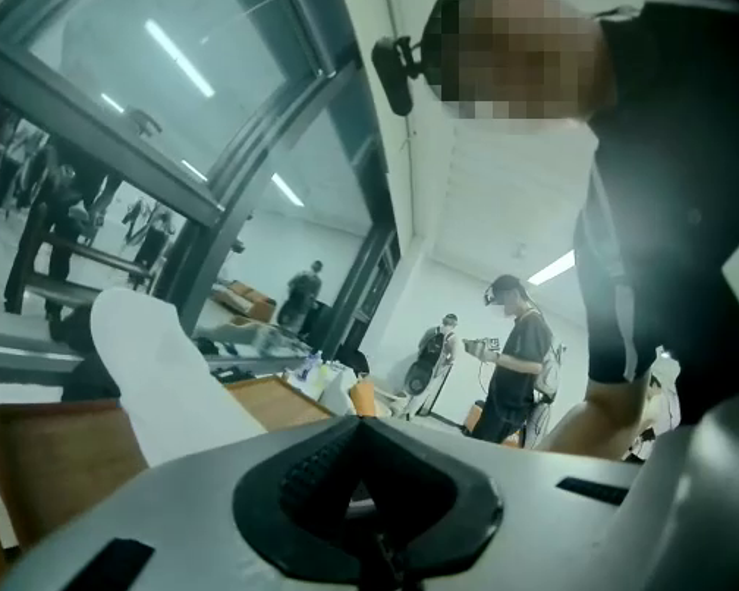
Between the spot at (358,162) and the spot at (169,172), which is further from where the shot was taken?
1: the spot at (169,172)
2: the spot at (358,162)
2
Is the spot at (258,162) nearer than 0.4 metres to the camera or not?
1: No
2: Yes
1
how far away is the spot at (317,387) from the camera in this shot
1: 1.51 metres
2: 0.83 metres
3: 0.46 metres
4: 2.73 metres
1
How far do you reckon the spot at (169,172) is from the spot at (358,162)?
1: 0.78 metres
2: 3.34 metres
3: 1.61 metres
3
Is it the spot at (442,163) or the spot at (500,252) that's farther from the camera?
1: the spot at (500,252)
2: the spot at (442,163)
1
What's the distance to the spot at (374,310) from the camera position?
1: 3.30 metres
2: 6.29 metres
1
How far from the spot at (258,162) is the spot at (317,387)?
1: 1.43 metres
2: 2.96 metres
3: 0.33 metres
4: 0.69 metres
1
